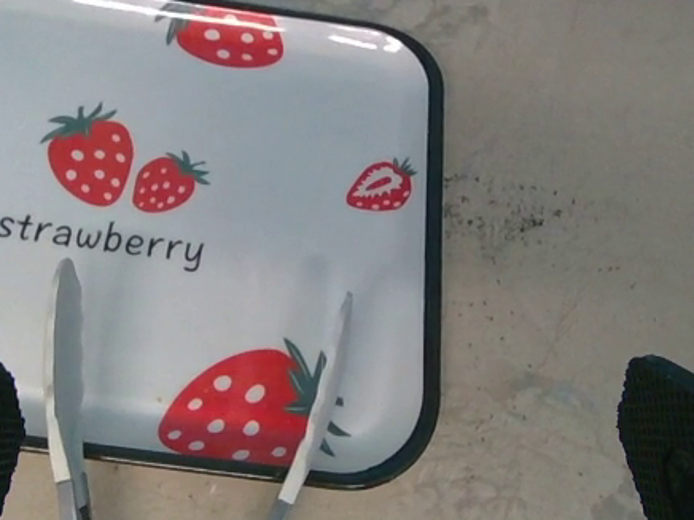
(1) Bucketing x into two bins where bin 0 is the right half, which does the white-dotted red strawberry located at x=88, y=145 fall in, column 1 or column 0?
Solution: column 1
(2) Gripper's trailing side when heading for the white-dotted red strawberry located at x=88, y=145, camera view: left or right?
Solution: right
